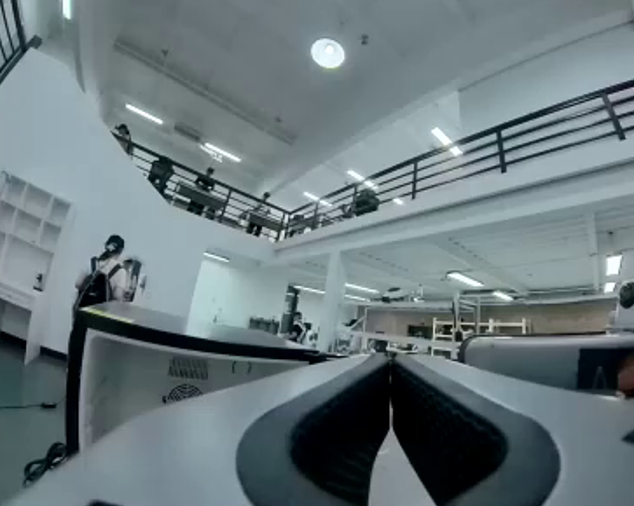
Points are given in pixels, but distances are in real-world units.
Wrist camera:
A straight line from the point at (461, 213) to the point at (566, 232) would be 4.5 ft long.
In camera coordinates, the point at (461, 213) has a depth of 8.2 ft.
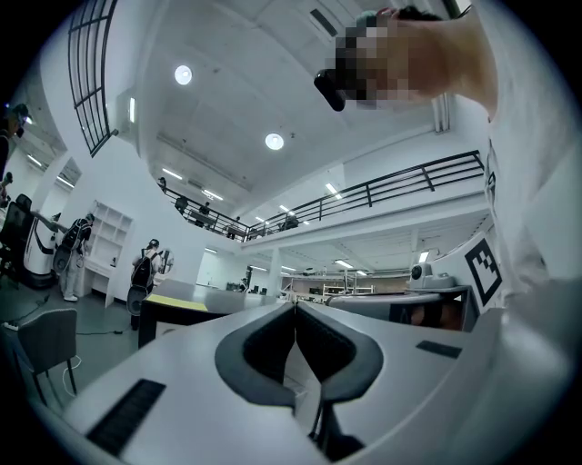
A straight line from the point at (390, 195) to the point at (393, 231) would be 2.5 ft long.
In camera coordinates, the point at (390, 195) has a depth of 7.8 ft.
